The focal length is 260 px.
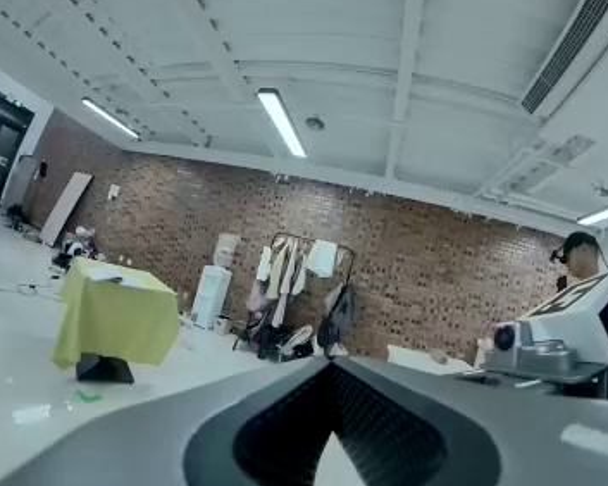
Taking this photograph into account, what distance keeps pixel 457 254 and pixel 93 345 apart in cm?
383.0

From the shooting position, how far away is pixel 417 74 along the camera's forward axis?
6.037 ft

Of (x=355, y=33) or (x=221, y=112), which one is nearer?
(x=355, y=33)

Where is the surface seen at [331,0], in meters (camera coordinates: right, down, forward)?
(0.166, -1.709, 1.410)

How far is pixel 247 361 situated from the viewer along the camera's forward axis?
2.806 m

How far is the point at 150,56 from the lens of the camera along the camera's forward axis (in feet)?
7.916

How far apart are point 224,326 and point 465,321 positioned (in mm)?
3234

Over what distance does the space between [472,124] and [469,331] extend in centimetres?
254.3

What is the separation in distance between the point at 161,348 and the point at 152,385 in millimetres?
327

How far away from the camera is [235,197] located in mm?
4047

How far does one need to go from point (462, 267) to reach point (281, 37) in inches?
132.72

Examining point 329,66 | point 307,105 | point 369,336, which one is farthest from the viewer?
point 369,336

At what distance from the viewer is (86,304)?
1.265 metres

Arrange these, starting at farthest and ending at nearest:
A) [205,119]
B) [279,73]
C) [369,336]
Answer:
[205,119] > [369,336] > [279,73]

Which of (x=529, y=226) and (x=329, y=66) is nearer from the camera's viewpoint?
(x=329, y=66)

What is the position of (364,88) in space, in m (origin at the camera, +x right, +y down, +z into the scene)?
(0.571, -1.501, 2.245)

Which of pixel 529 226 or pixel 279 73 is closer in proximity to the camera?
pixel 279 73

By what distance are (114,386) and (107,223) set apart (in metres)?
4.355

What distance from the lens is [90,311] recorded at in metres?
1.283

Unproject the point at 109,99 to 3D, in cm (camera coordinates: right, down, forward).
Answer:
(-341.9, -244.3, 360.1)

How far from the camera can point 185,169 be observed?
4402 millimetres

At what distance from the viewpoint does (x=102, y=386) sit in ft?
4.605

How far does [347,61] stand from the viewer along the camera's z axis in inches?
77.27
